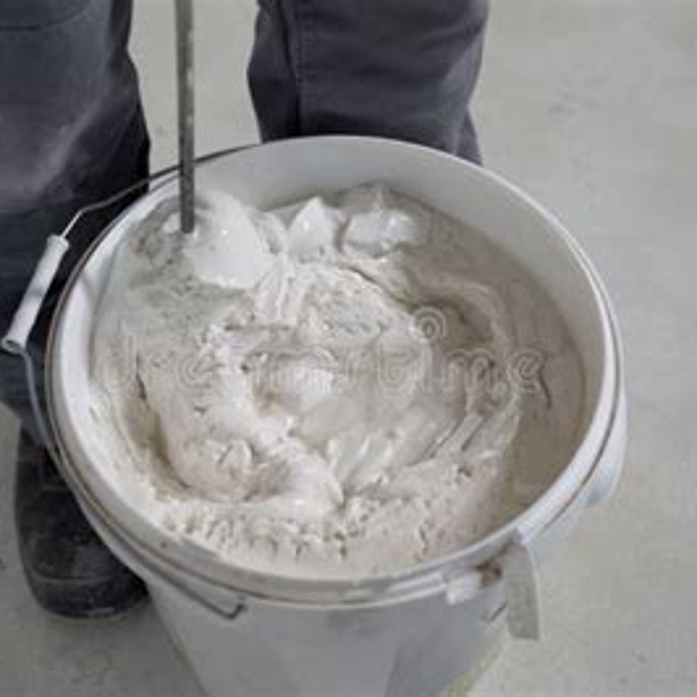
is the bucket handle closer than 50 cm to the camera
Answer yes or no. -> no
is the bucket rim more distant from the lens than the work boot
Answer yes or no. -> no
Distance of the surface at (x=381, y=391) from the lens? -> ~72.6 cm
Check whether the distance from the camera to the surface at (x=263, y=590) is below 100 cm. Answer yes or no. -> yes
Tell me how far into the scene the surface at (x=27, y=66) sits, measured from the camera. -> ~66.5 cm
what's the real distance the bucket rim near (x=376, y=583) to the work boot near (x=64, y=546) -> ~35.1 cm
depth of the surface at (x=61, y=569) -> ~85.5 cm
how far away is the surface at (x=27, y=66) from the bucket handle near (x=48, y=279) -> ~12.2 cm
